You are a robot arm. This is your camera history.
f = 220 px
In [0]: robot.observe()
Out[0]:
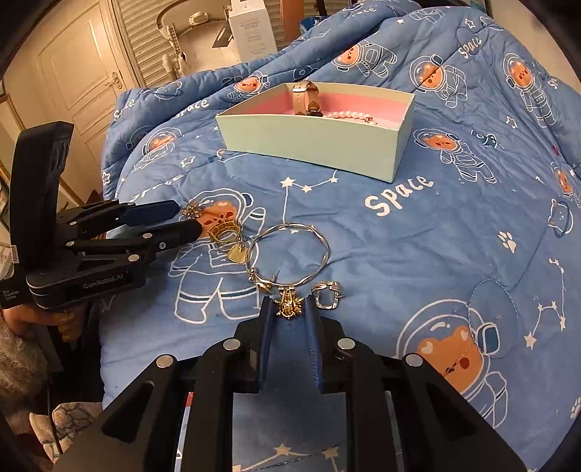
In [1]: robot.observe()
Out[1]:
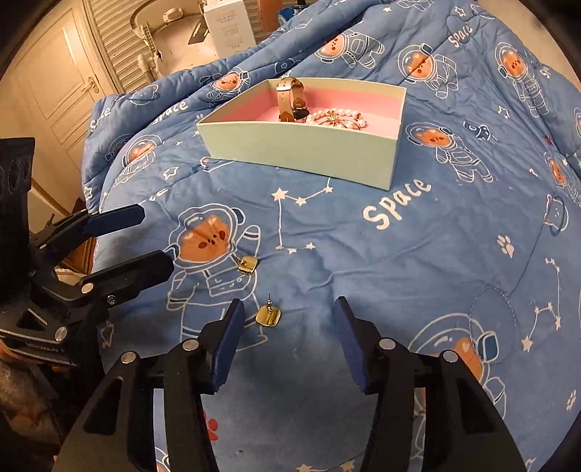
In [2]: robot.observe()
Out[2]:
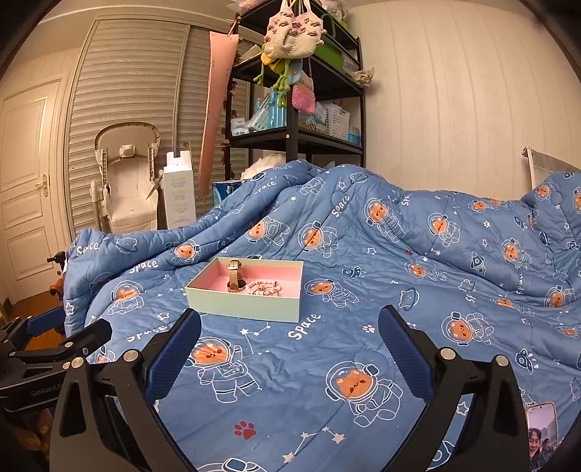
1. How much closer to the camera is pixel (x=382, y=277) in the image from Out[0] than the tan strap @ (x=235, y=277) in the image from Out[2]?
0.306m
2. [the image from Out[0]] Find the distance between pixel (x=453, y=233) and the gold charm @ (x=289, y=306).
0.126m
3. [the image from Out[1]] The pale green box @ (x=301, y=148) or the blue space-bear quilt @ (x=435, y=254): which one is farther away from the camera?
the pale green box
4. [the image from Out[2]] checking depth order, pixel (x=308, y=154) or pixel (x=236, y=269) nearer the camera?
pixel (x=236, y=269)
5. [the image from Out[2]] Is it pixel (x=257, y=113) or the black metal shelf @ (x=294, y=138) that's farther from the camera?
pixel (x=257, y=113)
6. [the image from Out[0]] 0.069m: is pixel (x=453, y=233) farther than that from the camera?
yes
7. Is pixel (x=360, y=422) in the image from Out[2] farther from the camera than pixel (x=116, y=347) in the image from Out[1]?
yes
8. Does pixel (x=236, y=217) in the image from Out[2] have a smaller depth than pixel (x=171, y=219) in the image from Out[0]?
no
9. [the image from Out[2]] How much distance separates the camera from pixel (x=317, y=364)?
0.263m
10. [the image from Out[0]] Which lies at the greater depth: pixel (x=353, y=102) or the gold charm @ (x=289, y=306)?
pixel (x=353, y=102)
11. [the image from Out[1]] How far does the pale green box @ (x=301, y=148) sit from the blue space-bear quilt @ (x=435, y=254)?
0.131m
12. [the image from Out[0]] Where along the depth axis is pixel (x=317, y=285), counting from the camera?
0.126m
